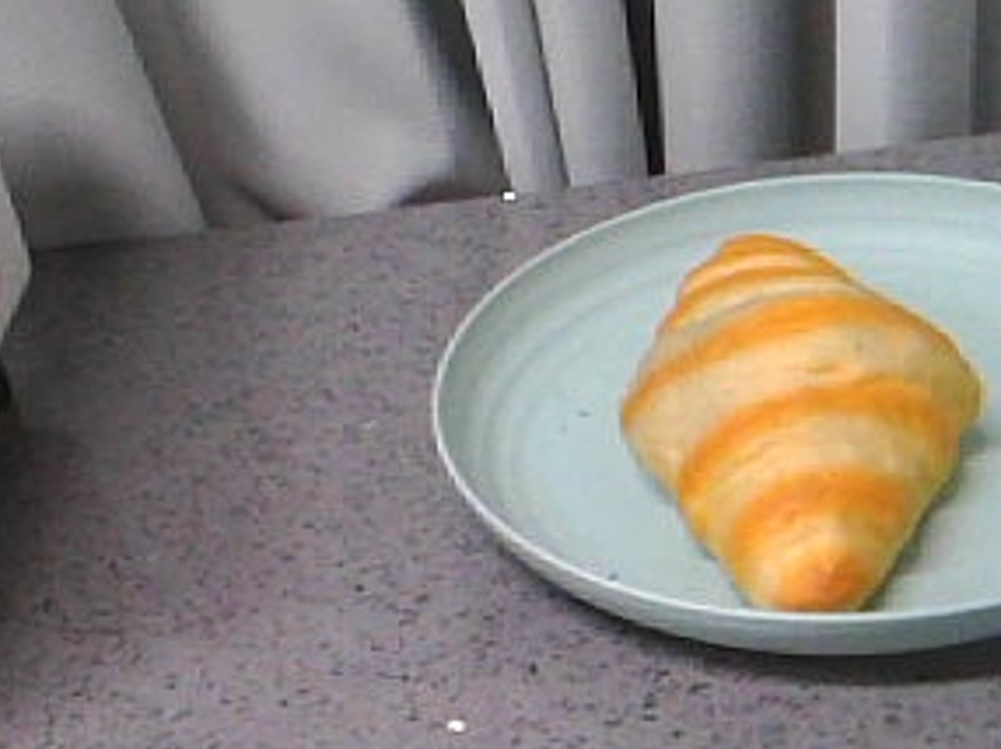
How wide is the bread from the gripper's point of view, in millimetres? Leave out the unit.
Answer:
79
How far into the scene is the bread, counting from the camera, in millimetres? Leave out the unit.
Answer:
402
